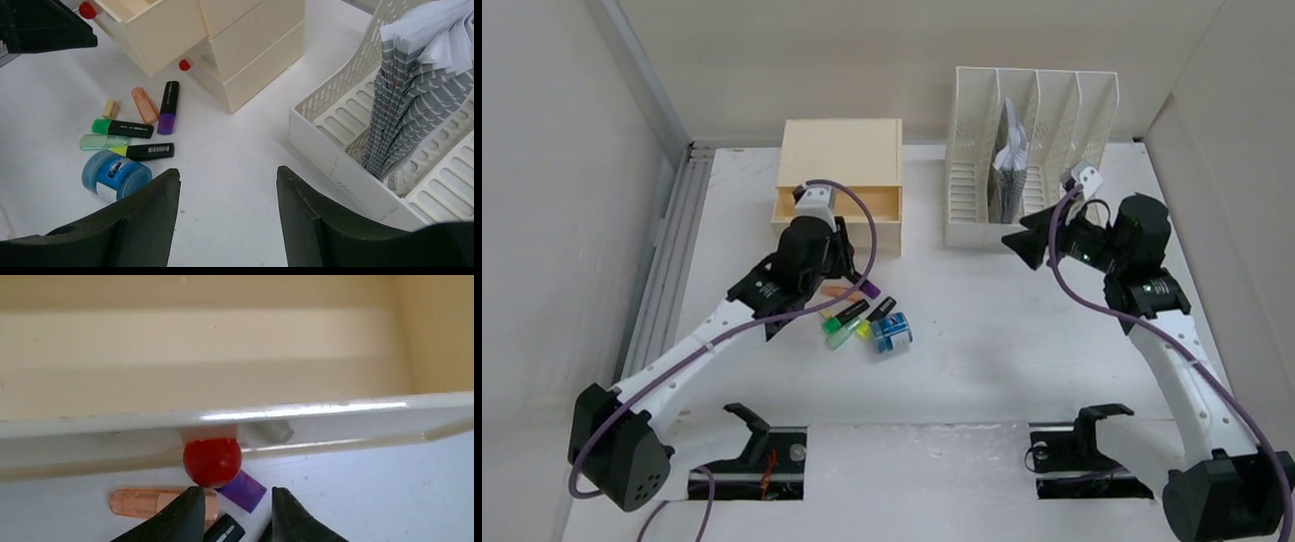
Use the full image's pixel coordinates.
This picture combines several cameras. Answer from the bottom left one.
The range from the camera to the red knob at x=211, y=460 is 5 in.
